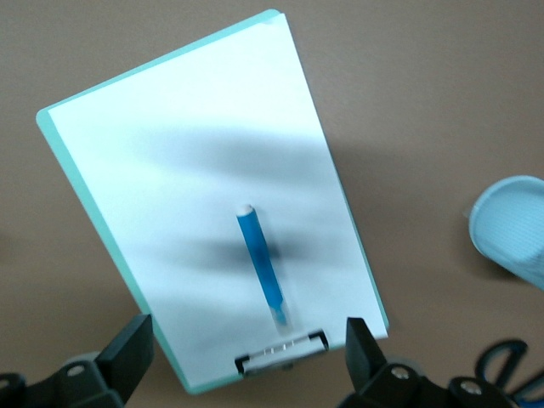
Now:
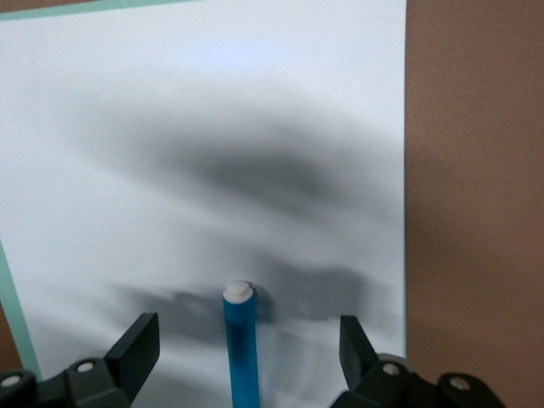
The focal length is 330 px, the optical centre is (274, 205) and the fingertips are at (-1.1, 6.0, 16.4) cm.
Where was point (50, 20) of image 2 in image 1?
[102, 91]
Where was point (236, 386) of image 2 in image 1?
[263, 278]
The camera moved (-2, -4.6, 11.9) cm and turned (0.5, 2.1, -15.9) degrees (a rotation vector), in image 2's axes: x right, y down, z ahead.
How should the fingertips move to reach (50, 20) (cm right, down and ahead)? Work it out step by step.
Match in image 1: (102, 91)
Lens distortion: small
Corrected for the turn = (102, 91) rotated by (-0.5, -2.1, 15.9) degrees = (125, 47)
Shift in x = 125 − 50 = 75 px
Pixels from centre = 125 − 274 = -149 px
Depth = (focal length × move right − pixels from centre × move ahead) / shift = (330 × (-2) − (-149) × 11.9) / 75 = (-660 − (-1773.1)) / 75 = 1113.1 / 75 = 14.8 cm
Right of the camera = (x − centre x) × depth / focal length = (50 − 274) × 14.8 / 330 = -10.0 cm
Down from the camera = (y − centre y) × depth / focal length = (20 − 205) × 14.8 / 330 = -8.3 cm
Offset = (right, down, depth) − fingertips = (-10.0, -8.3, 14.8) − (-1.1, 6.0, 16.4) = (-8.9, -14.3, -1.6) cm
Would closing now pinch that exact spot? no
